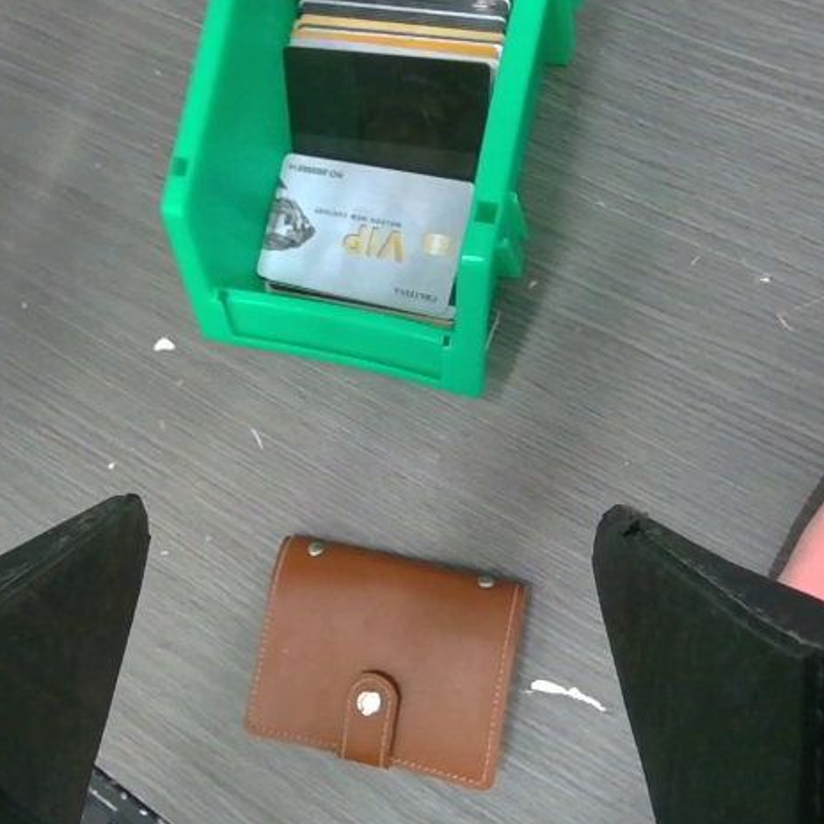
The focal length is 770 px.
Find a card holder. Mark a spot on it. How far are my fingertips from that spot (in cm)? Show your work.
Where the fingertips would meet: pixel (366, 520), depth: about 14.9 cm
Card holder: pixel (393, 629), depth: about 30.9 cm
Forward = object depth - fingertip depth = 30.9 - 14.9 = 16.0 cm
Right of the fingertips: about 0.8 cm
Down from the fingertips: about 6.3 cm
Total distance = sqrt(forward^2 + right^2 + down^2) = sqrt(16.0^2 + 0.8^2 + 6.3^2) = 17.2 cm
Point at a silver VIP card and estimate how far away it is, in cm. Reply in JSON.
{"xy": [361, 244], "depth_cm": 31.6}
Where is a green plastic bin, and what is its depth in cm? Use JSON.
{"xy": [237, 132], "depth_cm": 28.9}
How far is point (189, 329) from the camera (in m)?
0.36
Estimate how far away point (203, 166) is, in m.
0.28
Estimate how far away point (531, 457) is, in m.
0.31
